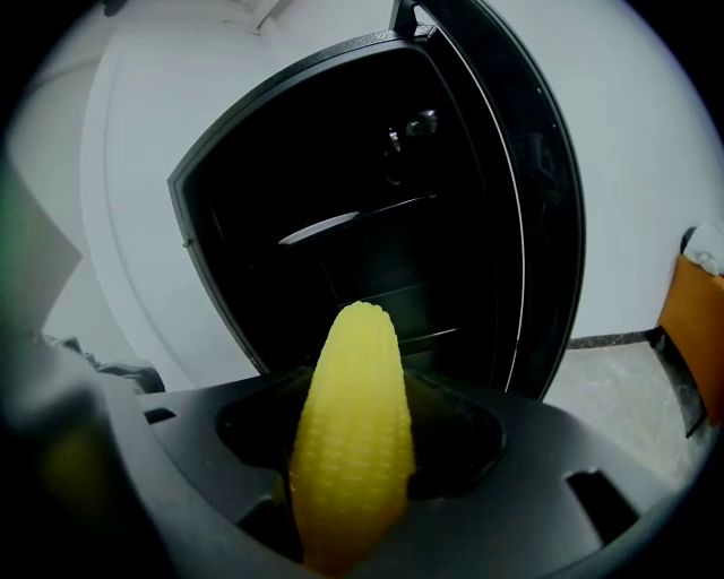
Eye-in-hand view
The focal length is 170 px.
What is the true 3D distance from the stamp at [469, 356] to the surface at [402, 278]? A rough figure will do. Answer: Not in this picture
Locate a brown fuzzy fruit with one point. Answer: Not in view
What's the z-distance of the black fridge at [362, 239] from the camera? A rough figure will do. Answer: 45cm
